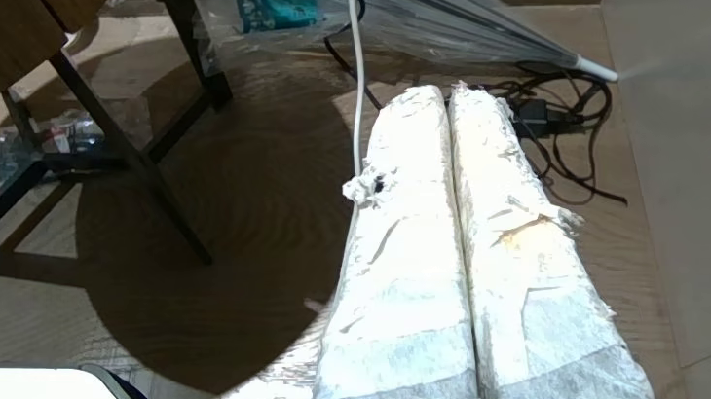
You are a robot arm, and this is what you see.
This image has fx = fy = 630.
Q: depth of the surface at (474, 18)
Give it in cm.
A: I'd say 77.0 centimetres.
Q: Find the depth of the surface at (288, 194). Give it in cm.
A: It's 78.9 centimetres away.
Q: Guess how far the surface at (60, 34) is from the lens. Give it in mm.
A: 357 millimetres.
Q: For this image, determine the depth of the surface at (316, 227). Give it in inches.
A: The surface at (316, 227) sits about 30.3 inches away.
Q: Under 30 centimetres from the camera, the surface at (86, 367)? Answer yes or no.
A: No.
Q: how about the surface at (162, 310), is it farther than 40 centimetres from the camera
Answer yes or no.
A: Yes.
